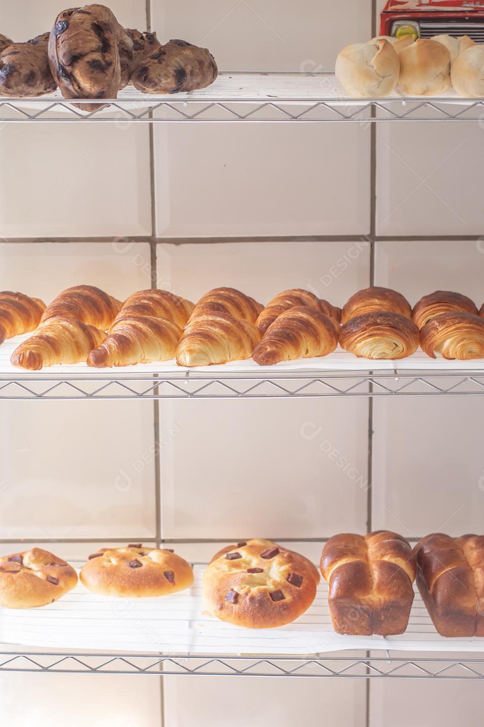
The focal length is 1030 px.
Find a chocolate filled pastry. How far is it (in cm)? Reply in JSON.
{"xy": [258, 584], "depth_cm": 108.4}
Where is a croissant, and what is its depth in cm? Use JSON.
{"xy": [57, 344], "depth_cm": 102.0}
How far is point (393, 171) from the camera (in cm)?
116.0
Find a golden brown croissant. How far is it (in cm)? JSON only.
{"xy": [137, 342], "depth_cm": 102.2}
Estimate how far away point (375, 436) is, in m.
1.214
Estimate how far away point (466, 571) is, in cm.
105.7
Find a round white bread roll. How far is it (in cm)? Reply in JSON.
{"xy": [368, 69], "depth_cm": 98.0}
